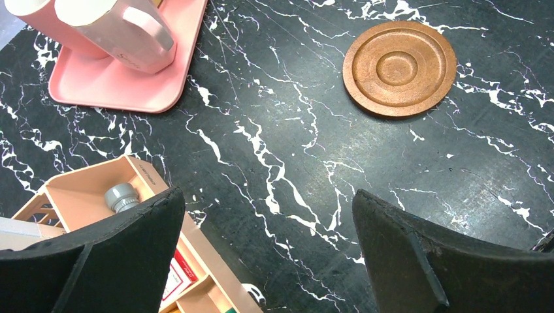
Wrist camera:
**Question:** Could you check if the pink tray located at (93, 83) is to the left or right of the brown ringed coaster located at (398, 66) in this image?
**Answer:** left

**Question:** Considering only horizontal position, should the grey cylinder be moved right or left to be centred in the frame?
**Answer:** right

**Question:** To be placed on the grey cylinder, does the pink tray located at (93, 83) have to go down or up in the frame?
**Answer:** down

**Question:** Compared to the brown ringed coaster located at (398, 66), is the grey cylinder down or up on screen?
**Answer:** down

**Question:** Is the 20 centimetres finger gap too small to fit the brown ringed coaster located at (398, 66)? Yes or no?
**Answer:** No

